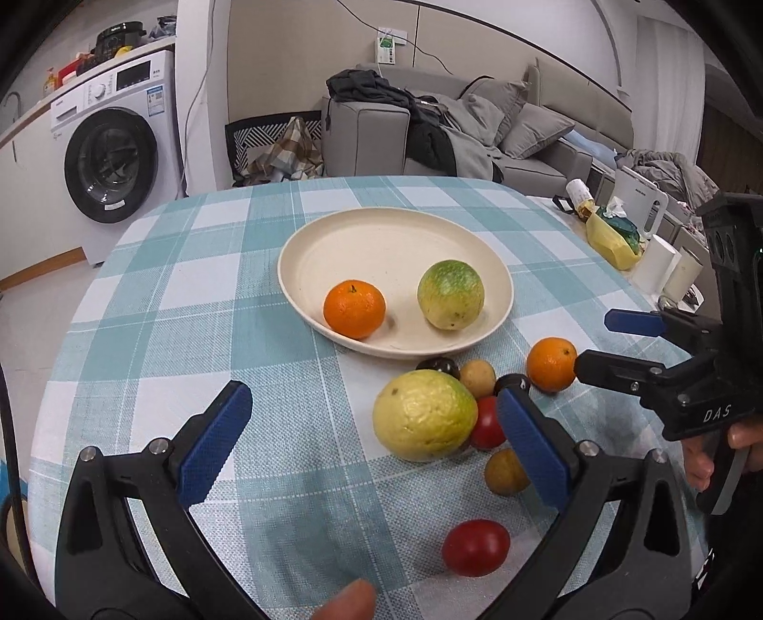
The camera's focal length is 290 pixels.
From the viewpoint of this photo, the grey sofa located at x=536, y=172 is 134.6 centimeters away.
In this photo, of the green-yellow guava located at x=451, y=294 and the cream plate located at x=334, y=248, the more distant one is the cream plate.
The width of the green-yellow guava located at x=451, y=294 is 5.5 centimeters.
The range from the camera to the yellow bag located at x=613, y=239 is 57.7 centimeters.
